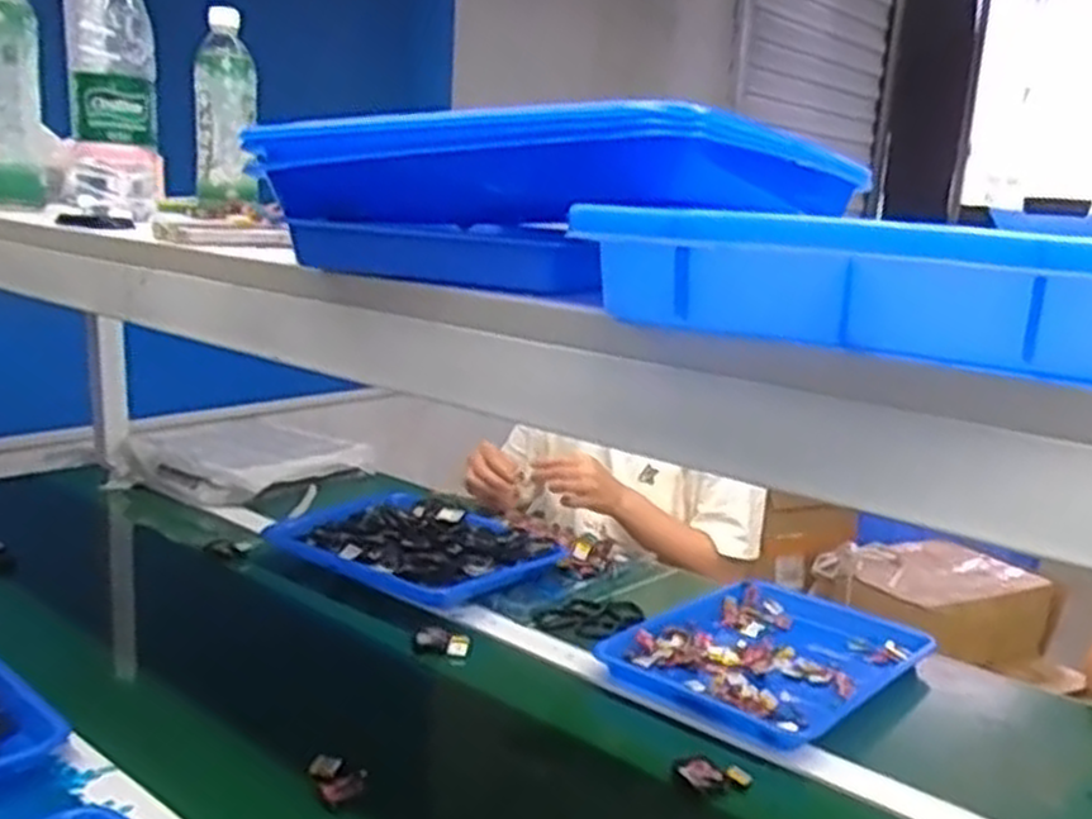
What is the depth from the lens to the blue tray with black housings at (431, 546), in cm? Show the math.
Opposite edges: (264, 534), (563, 553)
True size parallel to the image plane ≈ 38.9 cm
Apparent size = √((563 - 264)² + (553 - 534)²) = 300 px
Focal length ≈ 1000 px
Depth = focal length · true size / apparent size = 1000 · 38.9 / 300 = 129.7 cm
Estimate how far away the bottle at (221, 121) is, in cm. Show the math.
Opposite edges: (224, 5), (226, 214)
True size parallel to the image plane ≈ 22.9 cm
Apparent size = √((226 - 224)² + (214 - 5)²) = 209 px
Depth = focal length · true size / apparent size = 1000 · 22.9 / 209 = 109.6 cm
